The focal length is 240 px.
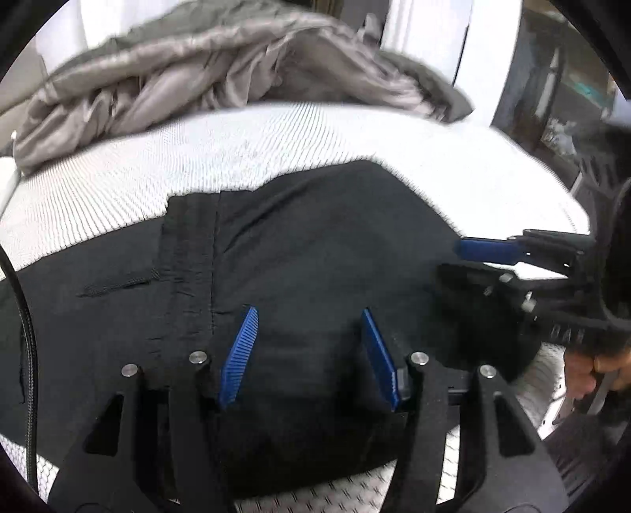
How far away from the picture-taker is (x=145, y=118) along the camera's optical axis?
0.38 meters

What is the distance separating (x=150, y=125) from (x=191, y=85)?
0.421 ft

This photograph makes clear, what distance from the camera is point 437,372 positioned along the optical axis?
0.07 metres

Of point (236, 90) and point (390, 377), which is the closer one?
point (390, 377)

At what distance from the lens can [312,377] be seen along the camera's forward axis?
0.12 m

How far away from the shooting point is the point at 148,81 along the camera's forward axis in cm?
33.1

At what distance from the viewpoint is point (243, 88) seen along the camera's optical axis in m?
0.45

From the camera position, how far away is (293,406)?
11.0 cm

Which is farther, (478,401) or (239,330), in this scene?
(239,330)

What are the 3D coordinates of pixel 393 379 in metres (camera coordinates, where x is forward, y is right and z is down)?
(0.071, 0.028, 0.043)

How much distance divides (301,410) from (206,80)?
0.57 metres

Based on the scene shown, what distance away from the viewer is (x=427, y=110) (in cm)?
67.3

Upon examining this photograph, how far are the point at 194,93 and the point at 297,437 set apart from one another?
22.54 inches

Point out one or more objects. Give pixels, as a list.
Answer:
- pants (315,252)
- bed (275,142)

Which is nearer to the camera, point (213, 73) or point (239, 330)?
point (239, 330)

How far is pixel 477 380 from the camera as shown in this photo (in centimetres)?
6.0

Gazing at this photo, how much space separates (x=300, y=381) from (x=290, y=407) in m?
0.02

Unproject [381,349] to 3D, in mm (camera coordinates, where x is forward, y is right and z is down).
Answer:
(87, 28, 38)
